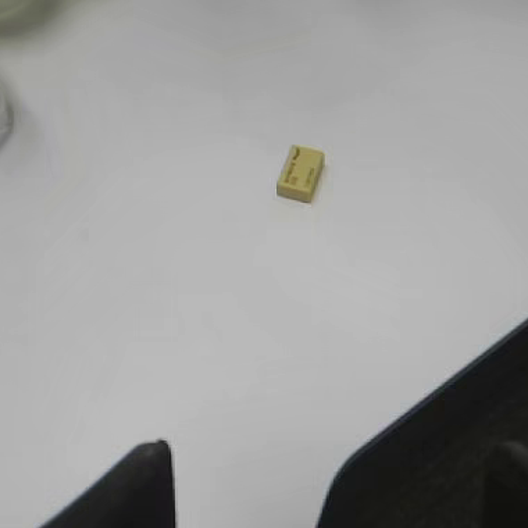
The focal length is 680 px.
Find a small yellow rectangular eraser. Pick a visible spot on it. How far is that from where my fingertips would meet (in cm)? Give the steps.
Where the fingertips would meet: pixel (324, 491), depth ≈ 12.0 cm
Small yellow rectangular eraser: pixel (300, 177), depth ≈ 40.0 cm
Forward = object depth - fingertip depth = 40.0 - 12.0 = 28.0 cm
Right of the fingertips ≈ -0.9 cm
Down from the fingertips ≈ -11.1 cm
Straight-line distance = √(forward² + right² + down²) = √(28.0² + (-0.9)² + (-11.1)²) = 30.1 cm
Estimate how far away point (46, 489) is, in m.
0.320
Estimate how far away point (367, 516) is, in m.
1.010
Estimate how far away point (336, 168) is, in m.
0.417
